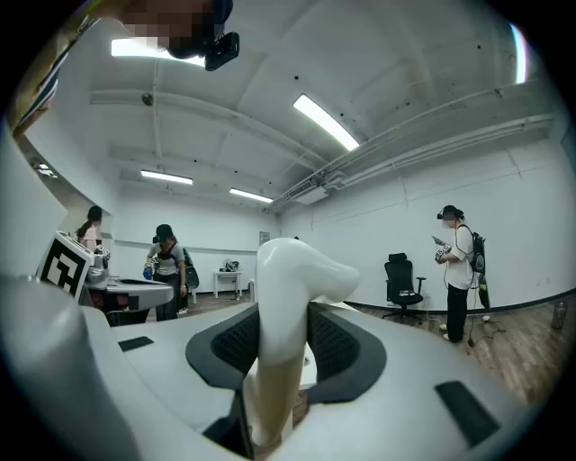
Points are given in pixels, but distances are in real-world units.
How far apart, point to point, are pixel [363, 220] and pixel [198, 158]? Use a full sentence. Pixel [363, 220] and pixel [198, 158] are 14.2 feet apart.
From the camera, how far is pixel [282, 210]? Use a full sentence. Looking through the camera, pixel [282, 210] is about 18.4 feet away.
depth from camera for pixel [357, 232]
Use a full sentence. The range from the camera to pixel [357, 232] is 10.1 feet.
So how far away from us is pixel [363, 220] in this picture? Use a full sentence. The z-distance from the camera to pixel [363, 220] is 9.8 feet.
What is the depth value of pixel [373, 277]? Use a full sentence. Pixel [373, 277] sits 8.6 feet from the camera.
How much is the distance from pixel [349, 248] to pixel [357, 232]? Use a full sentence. A string stretched from pixel [349, 248] to pixel [357, 232] would measure 1.4 feet.
